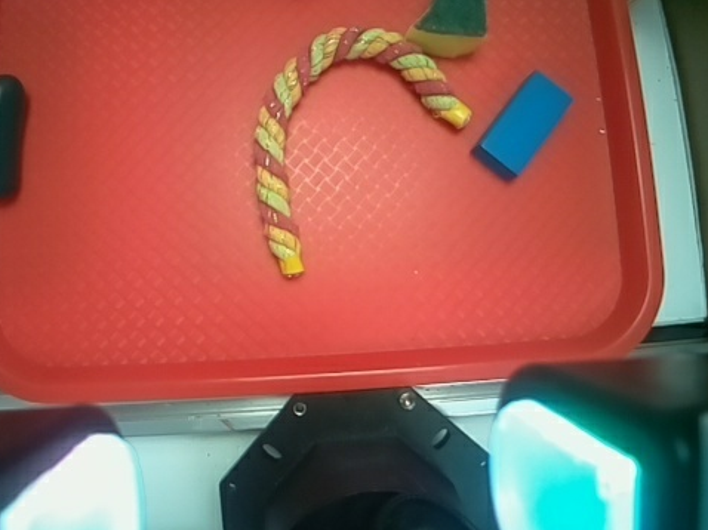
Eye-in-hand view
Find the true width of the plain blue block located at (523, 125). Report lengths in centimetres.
My estimate is 3.1cm.
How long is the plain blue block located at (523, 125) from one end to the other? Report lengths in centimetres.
Around 6.5cm, longest side.
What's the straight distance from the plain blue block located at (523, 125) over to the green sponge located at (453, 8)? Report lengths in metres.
0.078m
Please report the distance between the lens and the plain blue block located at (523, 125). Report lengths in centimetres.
Approximately 28.1cm.
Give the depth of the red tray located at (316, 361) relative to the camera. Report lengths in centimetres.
Around 27.9cm.
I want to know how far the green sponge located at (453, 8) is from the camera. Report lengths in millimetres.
That's 271mm.
